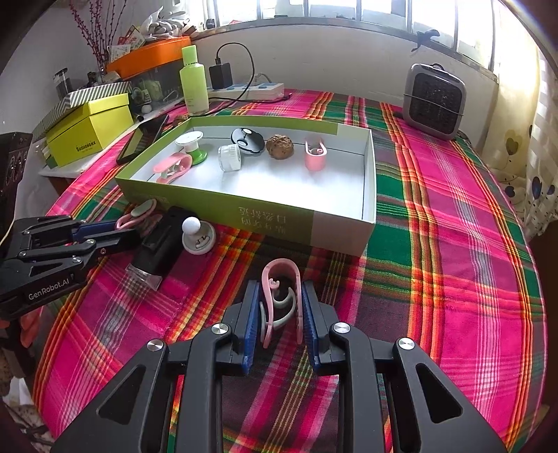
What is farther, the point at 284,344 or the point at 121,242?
the point at 121,242

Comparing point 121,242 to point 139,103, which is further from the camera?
point 139,103

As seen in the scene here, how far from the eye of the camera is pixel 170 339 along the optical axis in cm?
11.1

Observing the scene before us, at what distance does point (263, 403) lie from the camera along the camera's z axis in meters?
0.088

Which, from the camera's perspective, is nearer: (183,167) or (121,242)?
(121,242)

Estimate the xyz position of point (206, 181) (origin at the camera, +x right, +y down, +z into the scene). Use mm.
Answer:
(-72, -54, 207)

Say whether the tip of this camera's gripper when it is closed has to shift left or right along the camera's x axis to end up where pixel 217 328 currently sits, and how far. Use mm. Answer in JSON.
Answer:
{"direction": "left", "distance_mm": 25}

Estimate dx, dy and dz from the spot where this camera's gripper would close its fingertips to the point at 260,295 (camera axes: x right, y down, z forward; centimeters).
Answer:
(-1.0, -0.3, -1.7)

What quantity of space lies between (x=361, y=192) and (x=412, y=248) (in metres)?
0.069

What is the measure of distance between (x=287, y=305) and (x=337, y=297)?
0.034m

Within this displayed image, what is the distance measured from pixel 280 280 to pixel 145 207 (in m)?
0.133

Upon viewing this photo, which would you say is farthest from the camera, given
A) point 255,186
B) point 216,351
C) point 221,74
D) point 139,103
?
point 139,103

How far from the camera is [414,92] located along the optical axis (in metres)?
0.255

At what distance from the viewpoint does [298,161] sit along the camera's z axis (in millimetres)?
220

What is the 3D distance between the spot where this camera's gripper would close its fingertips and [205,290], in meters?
0.049

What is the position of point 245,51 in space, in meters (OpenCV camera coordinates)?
(-0.095, -0.543, 0.462)

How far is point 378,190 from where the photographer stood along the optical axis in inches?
7.41

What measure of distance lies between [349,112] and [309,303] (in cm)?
37.3

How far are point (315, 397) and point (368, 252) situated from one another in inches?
4.04

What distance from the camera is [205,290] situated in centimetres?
13.4

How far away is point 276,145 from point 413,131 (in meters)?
0.277

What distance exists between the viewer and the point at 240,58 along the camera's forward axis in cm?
47.9

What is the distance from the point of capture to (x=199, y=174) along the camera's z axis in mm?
215

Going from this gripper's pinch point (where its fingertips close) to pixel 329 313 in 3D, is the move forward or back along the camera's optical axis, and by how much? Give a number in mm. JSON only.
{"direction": "back", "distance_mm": 39}

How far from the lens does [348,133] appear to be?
8.34 inches

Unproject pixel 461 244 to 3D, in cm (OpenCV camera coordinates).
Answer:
(16.5, 1.0, 14.0)

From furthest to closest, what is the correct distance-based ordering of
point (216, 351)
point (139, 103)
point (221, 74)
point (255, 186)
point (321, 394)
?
point (139, 103), point (221, 74), point (255, 186), point (321, 394), point (216, 351)
